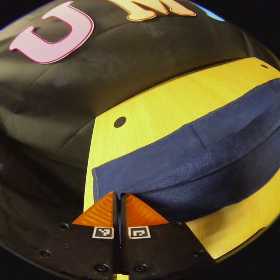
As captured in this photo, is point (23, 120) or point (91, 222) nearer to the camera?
point (91, 222)

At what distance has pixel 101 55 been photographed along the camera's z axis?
1.057ft

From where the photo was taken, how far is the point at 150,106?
44.5 cm

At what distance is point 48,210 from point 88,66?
706mm

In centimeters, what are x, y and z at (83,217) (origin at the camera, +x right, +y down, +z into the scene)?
(-4.2, 7.0, 7.3)

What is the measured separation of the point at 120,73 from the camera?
40.9 centimetres

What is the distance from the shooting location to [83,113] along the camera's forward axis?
0.537m

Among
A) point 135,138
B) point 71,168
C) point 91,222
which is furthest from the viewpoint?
point 71,168

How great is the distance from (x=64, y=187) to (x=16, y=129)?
0.469 meters

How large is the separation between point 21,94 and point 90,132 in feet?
1.443

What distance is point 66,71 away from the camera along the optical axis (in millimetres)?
334

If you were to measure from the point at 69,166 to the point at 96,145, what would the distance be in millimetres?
422

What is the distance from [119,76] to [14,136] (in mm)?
660

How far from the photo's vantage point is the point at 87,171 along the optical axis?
1.223 ft

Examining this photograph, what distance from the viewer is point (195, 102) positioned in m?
0.356

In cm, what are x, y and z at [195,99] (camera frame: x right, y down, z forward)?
(18.8, -15.0, 36.4)

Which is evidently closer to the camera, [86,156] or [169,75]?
[169,75]

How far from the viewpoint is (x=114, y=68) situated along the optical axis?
386 mm

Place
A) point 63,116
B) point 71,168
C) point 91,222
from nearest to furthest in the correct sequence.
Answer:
point 91,222 < point 63,116 < point 71,168

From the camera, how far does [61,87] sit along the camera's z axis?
1.244 ft

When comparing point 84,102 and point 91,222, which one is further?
point 84,102

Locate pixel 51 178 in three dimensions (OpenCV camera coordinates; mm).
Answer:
(-483, 243, 529)

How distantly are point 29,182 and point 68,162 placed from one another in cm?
33.0
